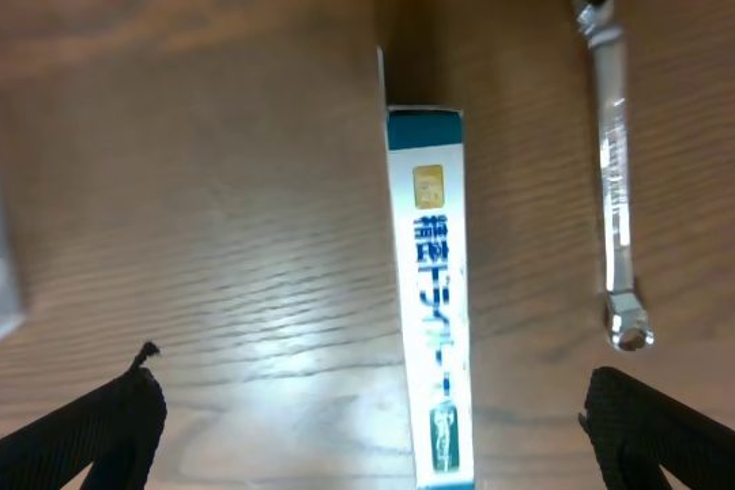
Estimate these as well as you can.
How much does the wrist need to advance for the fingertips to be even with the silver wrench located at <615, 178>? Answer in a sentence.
The fingertips would come level with the silver wrench located at <615, 178> after a forward move of 0.110 m.
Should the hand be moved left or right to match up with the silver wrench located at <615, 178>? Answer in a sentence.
The silver wrench located at <615, 178> lies to the gripper's right.
